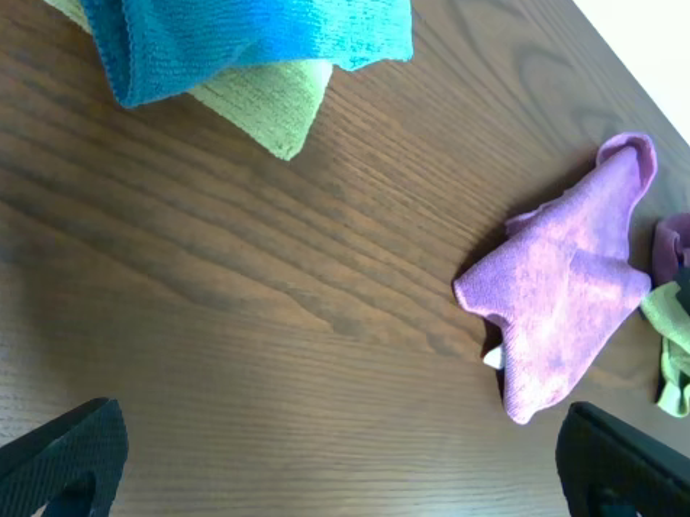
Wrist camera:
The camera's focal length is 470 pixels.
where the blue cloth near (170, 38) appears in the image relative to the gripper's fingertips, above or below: above
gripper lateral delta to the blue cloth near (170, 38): left by 2 in
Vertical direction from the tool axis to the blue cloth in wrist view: up
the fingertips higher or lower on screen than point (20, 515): higher
